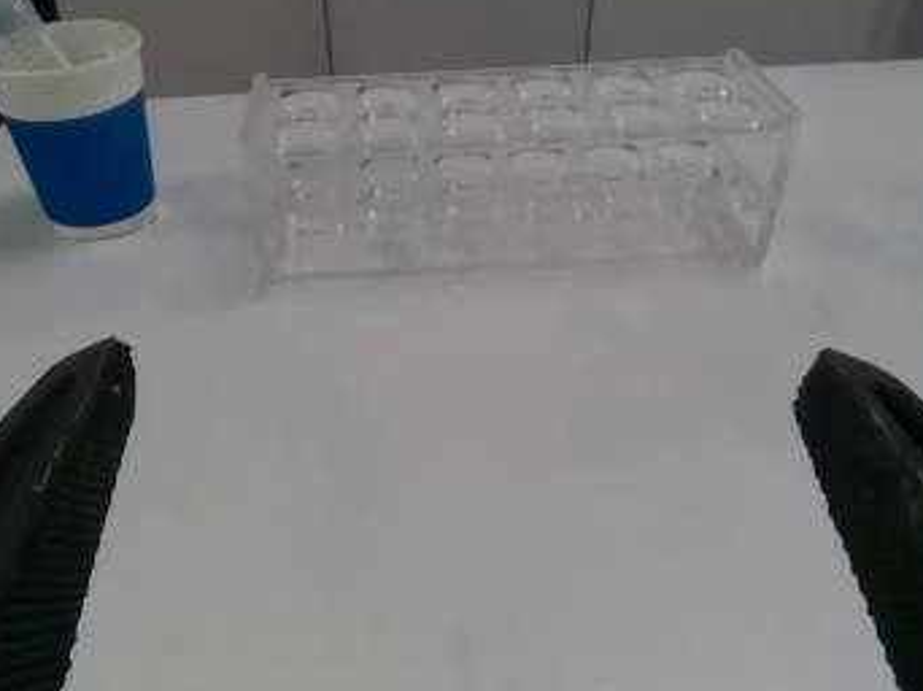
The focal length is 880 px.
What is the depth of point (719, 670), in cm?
25.0
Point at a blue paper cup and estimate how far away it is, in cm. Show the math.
Position in the image: (71, 109)
Opposite edges: (48, 28), (131, 231)
Apparent size = sqrt((131 - 48)^2 + (231 - 28)^2) = 219 px
True size ≈ 10.7 cm
Distance = focal length * true size / apparent size = 880 * 10.7 / 219 = 43.0 cm
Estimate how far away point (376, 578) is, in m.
0.282
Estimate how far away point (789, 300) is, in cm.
38.6
